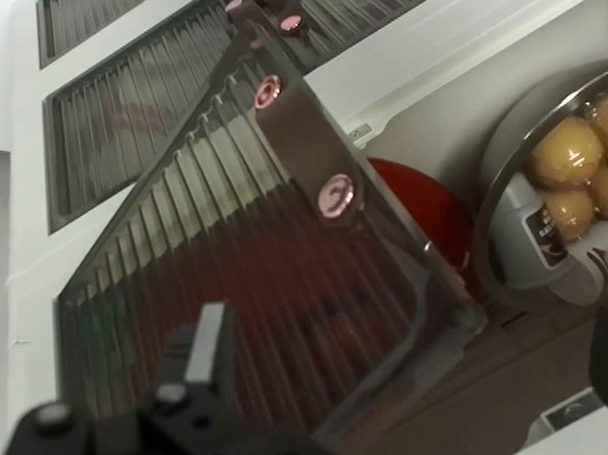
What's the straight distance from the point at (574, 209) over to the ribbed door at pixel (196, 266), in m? 0.251 metres.
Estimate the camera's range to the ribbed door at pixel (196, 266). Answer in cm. 33.1 centimetres.
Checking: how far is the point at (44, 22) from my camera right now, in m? 0.724 metres.
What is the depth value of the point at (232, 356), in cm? 13.4 centimetres.
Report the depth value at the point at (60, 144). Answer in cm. 51.3 centimetres.
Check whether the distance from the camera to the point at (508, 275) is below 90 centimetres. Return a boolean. True
